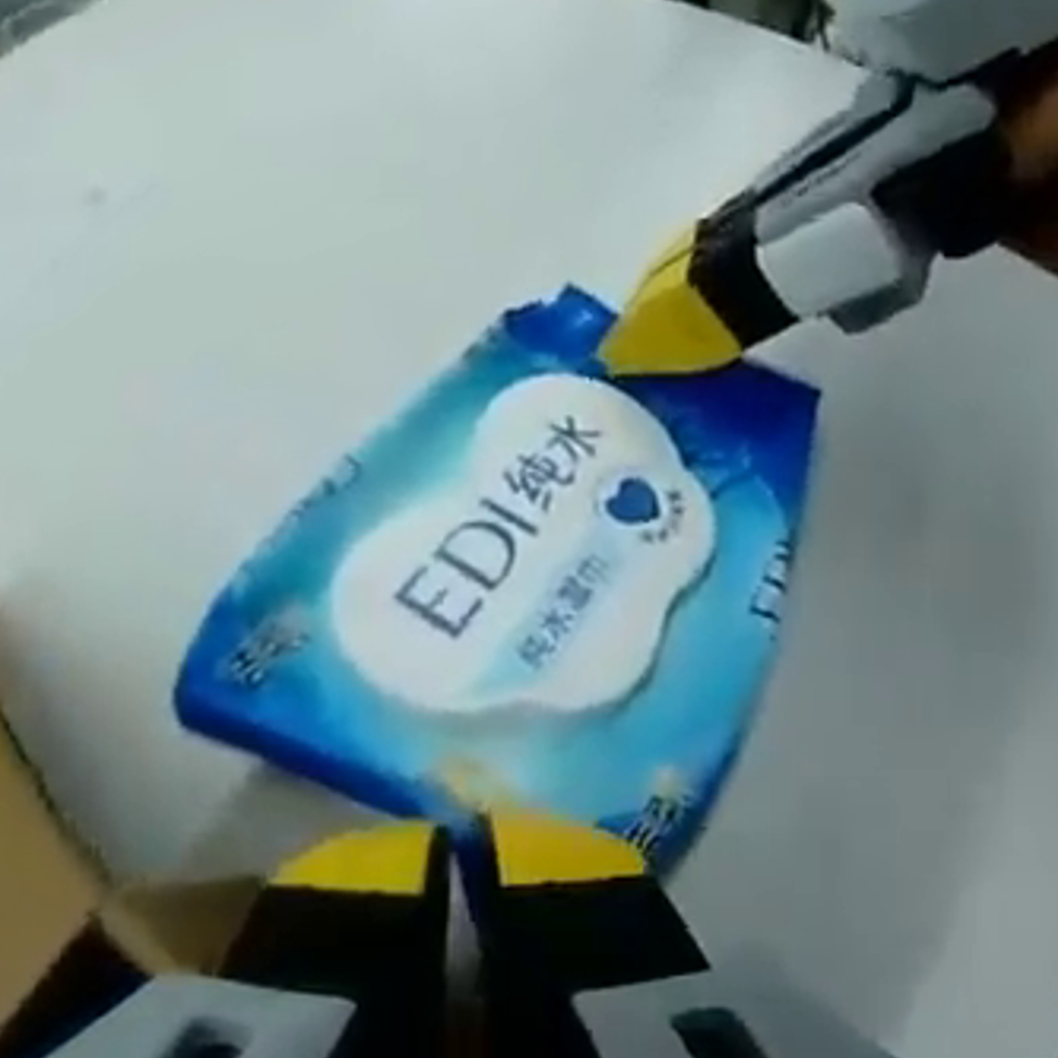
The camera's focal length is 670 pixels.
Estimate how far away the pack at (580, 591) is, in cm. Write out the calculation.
Real span ≈ 12.2 cm
Endpoints: (316, 480), (766, 670)
Span in the image = √((766 - 316)² + (670 - 480)²) = 488 px
Depth = focal length · real span / span in the image = 670 · 12.2 / 488 = 16.7 cm
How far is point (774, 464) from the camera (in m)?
0.174
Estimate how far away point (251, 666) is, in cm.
14.0
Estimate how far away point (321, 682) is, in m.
0.140
